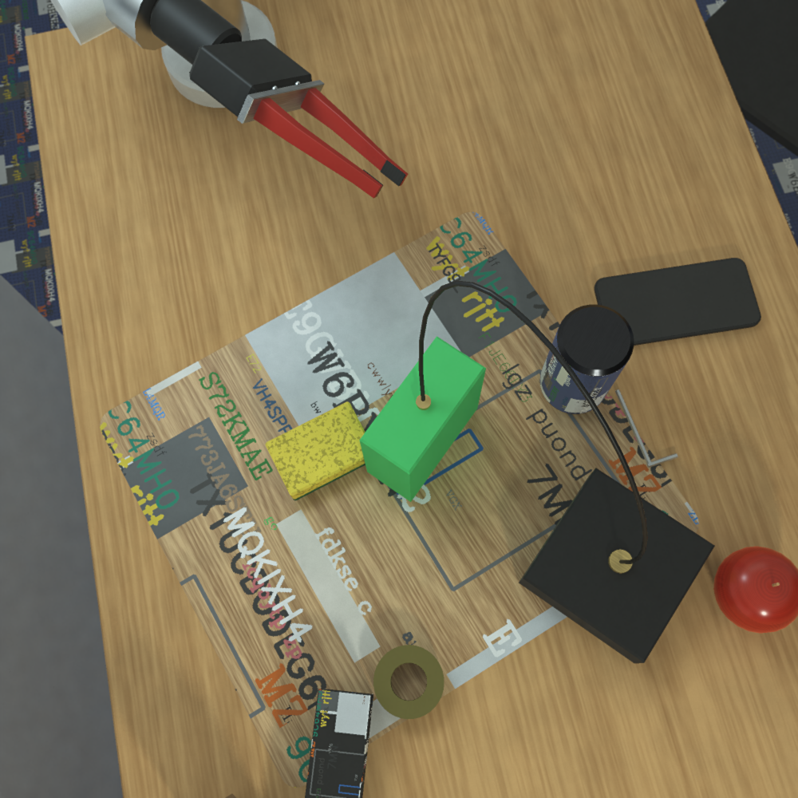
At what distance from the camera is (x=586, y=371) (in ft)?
2.476

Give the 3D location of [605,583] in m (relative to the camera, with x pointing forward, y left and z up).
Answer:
(0.779, -0.181, -0.162)

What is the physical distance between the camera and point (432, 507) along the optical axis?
844 mm

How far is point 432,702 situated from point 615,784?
0.172 meters

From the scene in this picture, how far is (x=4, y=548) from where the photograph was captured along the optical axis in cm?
127.2

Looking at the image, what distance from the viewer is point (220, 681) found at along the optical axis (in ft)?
2.626

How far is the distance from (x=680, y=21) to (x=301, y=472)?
0.666 metres

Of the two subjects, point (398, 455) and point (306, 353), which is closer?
point (398, 455)

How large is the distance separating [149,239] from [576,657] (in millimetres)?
597

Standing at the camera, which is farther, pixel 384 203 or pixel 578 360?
pixel 384 203

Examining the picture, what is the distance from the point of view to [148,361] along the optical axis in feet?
2.936

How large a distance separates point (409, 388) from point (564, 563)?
0.687ft

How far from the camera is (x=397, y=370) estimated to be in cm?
88.6

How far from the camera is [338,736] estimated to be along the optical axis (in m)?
0.748

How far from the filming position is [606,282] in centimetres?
90.1

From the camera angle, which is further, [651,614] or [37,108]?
[37,108]

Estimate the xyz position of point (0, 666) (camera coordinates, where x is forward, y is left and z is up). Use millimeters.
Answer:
(1176, 527, -354)
